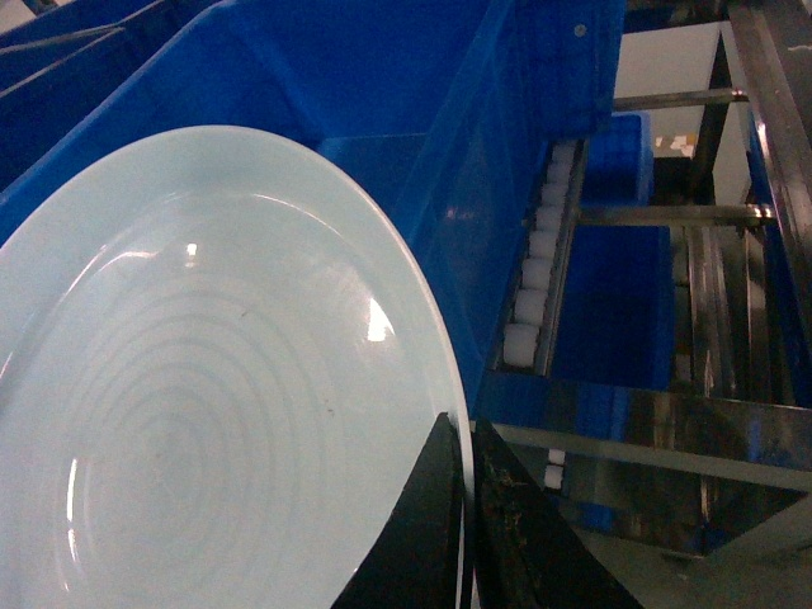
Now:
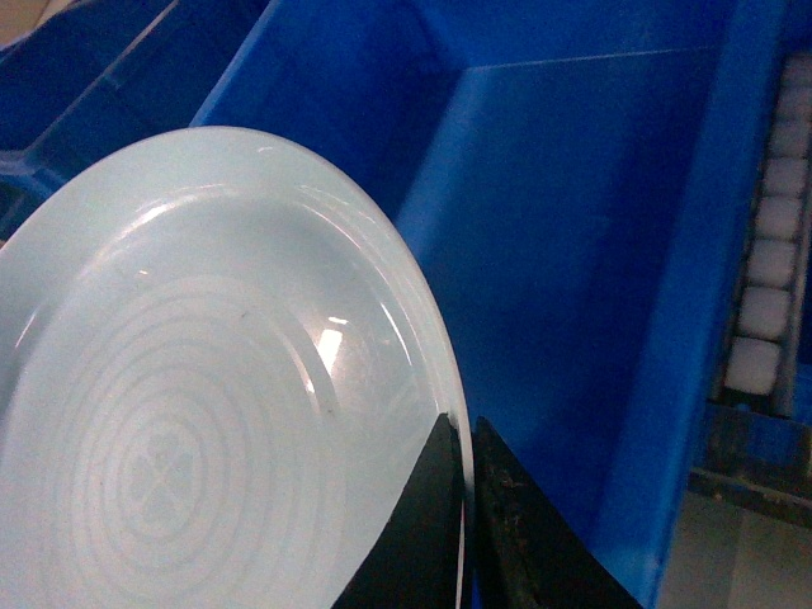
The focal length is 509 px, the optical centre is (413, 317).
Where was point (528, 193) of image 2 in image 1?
hidden
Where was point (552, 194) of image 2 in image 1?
hidden
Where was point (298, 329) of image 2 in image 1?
moved
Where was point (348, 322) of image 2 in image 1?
moved
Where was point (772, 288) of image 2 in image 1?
[536, 290]
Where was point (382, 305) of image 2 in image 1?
moved
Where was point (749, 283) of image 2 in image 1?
[522, 286]
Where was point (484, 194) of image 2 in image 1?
hidden
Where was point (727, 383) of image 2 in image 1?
[504, 359]
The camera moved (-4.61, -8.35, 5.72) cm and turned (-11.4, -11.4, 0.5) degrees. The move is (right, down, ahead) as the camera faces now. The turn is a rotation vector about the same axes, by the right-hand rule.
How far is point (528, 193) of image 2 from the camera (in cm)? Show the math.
Match in image 1: hidden, so can't triangulate
Depth ≈ 41.6 cm
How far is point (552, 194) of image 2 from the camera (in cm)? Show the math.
Match in image 1: hidden, so can't triangulate
Depth ≈ 40.4 cm
